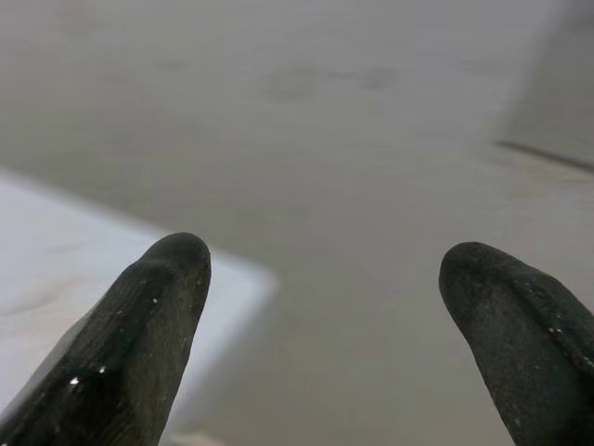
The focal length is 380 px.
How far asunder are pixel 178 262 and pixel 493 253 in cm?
7.2

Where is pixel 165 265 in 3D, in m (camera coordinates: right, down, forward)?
(-0.028, 0.009, 0.076)

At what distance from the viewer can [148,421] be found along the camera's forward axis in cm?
6.6

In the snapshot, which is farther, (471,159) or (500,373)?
(471,159)

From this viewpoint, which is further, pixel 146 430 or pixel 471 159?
pixel 471 159

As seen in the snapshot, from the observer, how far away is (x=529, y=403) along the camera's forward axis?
0.069 meters

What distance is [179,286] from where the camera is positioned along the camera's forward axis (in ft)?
0.251

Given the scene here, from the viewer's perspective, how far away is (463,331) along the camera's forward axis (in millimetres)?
92

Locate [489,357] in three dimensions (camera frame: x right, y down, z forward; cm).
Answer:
(4.0, 2.9, 8.1)

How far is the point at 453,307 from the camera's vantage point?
0.318 feet

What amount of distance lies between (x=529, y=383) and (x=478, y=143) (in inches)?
14.88

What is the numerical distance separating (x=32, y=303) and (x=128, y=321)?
241 mm

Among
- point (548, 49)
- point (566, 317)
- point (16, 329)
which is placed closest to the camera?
point (566, 317)

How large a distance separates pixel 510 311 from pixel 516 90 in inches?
14.49

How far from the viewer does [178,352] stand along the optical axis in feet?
0.256

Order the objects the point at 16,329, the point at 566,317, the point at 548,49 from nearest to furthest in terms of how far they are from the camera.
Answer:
the point at 566,317 < the point at 16,329 < the point at 548,49

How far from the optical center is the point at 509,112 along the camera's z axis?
0.377 metres

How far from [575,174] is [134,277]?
0.436 m

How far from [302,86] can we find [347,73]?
5.7cm

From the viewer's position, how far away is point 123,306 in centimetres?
6.4

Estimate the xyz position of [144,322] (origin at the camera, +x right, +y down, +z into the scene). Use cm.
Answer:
(-2.7, 1.7, 6.2)

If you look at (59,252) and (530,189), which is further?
(530,189)

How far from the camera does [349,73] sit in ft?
1.383
